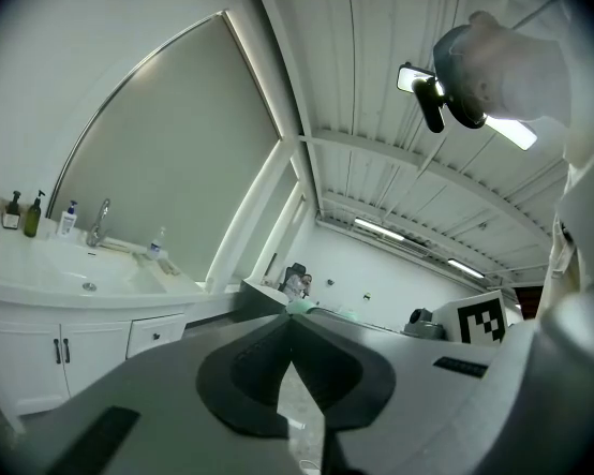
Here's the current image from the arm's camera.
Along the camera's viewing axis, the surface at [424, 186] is 1.919 metres out.
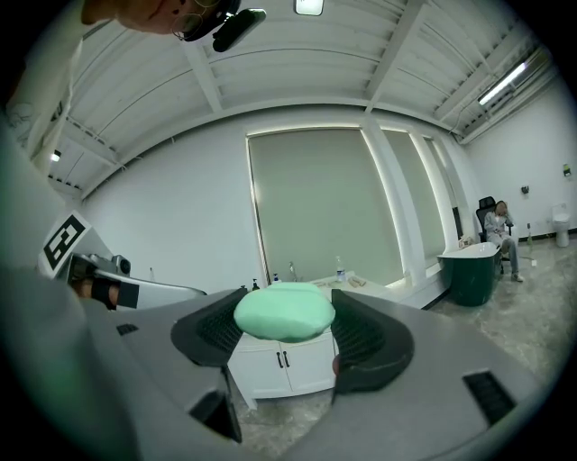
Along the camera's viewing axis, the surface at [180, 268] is 1.059 metres out.
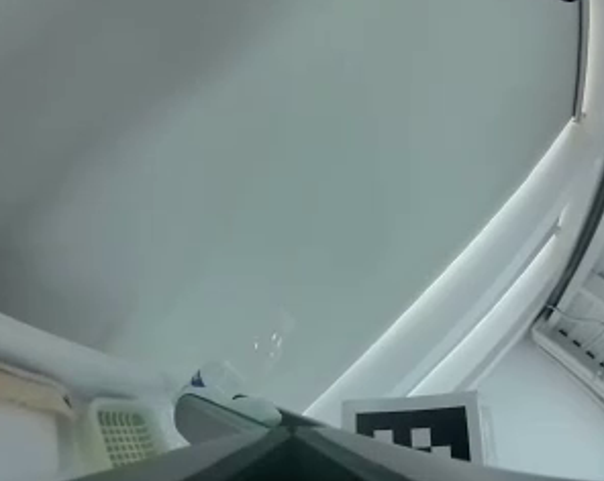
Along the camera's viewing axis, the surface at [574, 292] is 2.165 metres out.
